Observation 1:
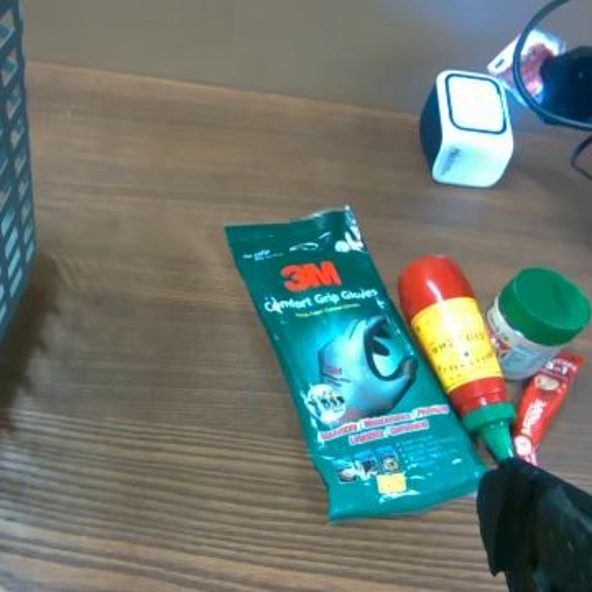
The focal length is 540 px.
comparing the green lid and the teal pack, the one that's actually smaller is the green lid.
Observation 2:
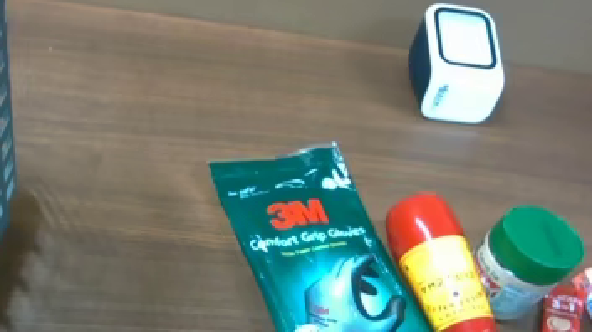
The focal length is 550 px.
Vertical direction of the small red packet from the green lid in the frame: down
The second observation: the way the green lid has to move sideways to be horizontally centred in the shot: left.
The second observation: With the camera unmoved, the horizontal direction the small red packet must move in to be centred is left.
